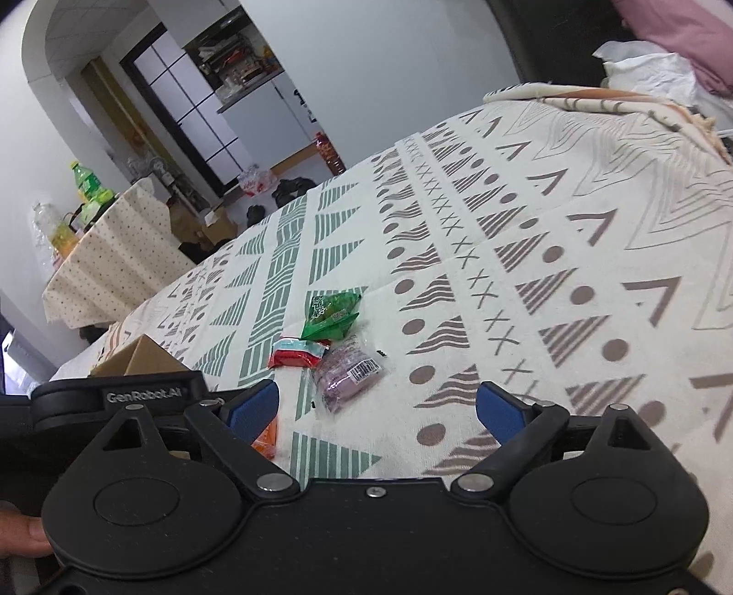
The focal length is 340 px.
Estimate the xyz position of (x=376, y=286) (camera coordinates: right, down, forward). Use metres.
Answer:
(0.000, -0.013, 0.303)

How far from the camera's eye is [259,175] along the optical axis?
7.654 ft

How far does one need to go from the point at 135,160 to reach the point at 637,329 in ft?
11.409

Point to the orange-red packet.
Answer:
(268, 436)

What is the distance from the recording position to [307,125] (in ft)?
7.618

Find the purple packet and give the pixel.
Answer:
(350,373)

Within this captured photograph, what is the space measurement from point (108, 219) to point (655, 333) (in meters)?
1.121

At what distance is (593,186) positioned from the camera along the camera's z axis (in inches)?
9.40

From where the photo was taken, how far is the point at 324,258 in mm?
386

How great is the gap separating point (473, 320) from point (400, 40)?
1.352m

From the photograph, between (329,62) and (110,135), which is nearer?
(329,62)

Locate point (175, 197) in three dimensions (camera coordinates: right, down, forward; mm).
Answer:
(-1795, -928, 2573)

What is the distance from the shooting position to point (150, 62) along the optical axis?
2.025m

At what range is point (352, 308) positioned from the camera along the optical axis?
297 mm

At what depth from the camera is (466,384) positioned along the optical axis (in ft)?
0.647

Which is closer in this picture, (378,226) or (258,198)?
(378,226)

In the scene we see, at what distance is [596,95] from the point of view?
0.934ft

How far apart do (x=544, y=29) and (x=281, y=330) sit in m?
0.567
